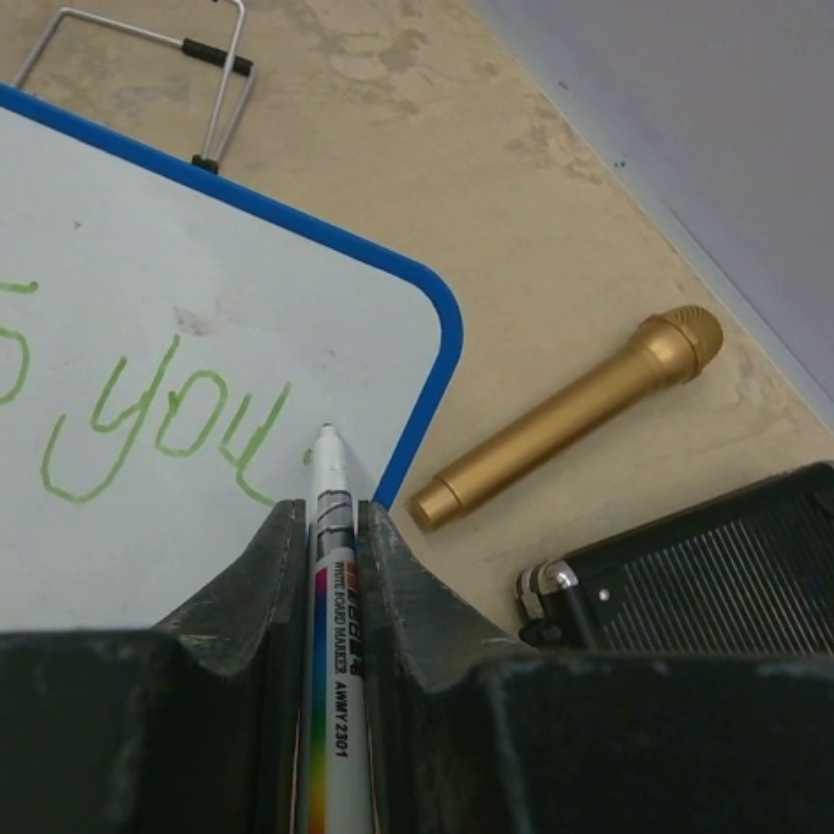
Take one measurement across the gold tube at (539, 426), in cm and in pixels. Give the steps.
Actual span ≈ 23.2 cm
Edges: (407, 506), (717, 320)
Apparent span = √((717 − 407)² + (506 − 320)²) = 362 px
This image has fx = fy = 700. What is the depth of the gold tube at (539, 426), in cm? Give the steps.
Distance = focal length × actual span / apparent span = 700 × 23.2 / 362 = 44.9 cm
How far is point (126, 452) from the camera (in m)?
0.20
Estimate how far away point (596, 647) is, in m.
0.35
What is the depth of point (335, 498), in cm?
14.8
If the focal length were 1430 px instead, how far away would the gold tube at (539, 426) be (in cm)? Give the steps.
Distance = focal length × actual span / apparent span = 1430 × 23.2 / 362 = 91.6 cm
